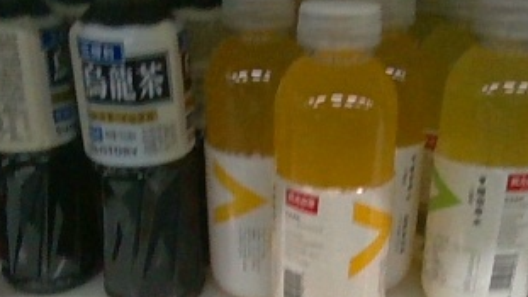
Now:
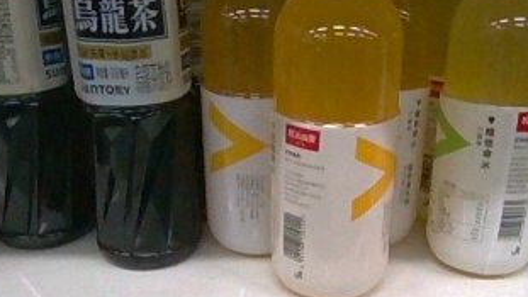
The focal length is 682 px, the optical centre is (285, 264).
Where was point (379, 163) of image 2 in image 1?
[375, 223]
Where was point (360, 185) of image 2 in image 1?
[357, 245]
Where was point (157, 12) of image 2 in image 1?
[163, 78]
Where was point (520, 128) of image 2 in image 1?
[509, 188]
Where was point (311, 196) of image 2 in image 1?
[310, 255]
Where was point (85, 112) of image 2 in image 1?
[94, 170]
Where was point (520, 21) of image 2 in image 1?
[509, 87]
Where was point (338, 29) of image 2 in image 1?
[336, 101]
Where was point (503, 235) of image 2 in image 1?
[494, 286]
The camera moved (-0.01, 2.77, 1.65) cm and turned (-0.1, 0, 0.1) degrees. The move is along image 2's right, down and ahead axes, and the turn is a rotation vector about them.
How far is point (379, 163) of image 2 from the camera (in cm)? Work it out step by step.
Same point in image 1: (375, 223)
Lens distortion: small
Without the rotation = (375, 223) rotated by (0.1, 0, -0.1) degrees = (375, 222)
Parallax in y = 222 - 163 = 59 px
Pixels from centre = 222 - 264 = -42 px
Depth = (focal length · move down - pixels from centre · move ahead) / parallax = (682 · 2.77 - (-42) · 1.65) / 59 = (1889.14 - (-69.3)) / 59 = 1958.44 / 59 = 33.2 cm
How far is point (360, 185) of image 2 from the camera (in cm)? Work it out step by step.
Same point in image 1: (357, 245)
Lens distortion: small
Without the rotation = (357, 245) rotated by (0.1, 0, -0.1) degrees = (357, 244)
Parallax in y = 244 - 185 = 59 px
Pixels from centre = 244 - 264 = -20 px
Depth = (focal length · move down - pixels from centre · move ahead) / parallax = (682 · 2.77 - (-20) · 1.65) / 59 = (1889.14 - (-33)) / 59 = 1922.14 / 59 = 32.6 cm
